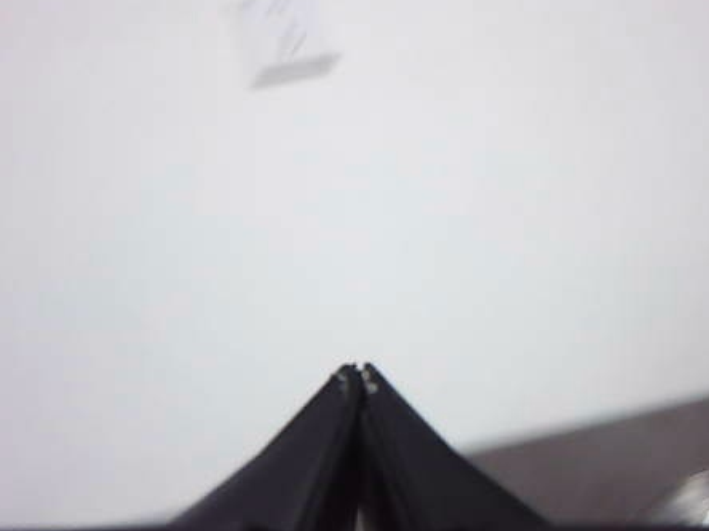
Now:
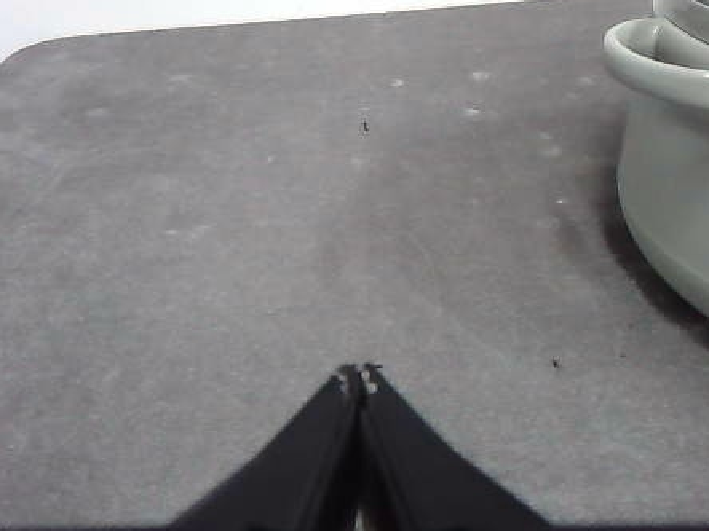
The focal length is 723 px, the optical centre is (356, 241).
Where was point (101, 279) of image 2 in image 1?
out of view
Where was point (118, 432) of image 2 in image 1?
out of view
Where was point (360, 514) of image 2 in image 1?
on the gripper
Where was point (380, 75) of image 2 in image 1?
out of view
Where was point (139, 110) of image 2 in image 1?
out of view
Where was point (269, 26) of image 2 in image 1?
hidden
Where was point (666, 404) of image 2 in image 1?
out of view
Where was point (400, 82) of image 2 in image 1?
out of view
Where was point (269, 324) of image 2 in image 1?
out of view
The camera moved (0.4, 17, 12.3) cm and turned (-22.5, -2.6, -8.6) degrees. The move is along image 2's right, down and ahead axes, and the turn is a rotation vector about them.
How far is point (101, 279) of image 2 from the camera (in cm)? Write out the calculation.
Same point in image 1: out of view, so can't triangulate
Depth by eye: about 38.1 cm
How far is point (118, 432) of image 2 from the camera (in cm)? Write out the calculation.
Same point in image 1: out of view, so can't triangulate
Depth by eye: about 28.9 cm
